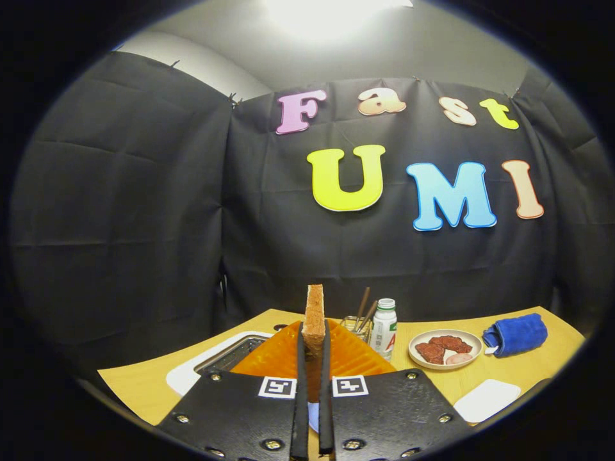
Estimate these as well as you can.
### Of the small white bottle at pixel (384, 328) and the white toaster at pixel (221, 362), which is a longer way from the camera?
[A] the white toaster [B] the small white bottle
B

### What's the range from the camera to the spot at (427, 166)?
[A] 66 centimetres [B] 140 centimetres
A

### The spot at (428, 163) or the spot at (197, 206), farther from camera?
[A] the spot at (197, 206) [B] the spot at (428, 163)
A

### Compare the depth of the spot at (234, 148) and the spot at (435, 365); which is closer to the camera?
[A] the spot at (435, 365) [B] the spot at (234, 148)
A

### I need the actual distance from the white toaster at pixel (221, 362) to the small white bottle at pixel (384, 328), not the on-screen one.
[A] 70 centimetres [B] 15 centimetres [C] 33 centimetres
C

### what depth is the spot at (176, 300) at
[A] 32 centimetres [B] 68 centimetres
B

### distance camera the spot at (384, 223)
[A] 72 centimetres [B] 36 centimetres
A

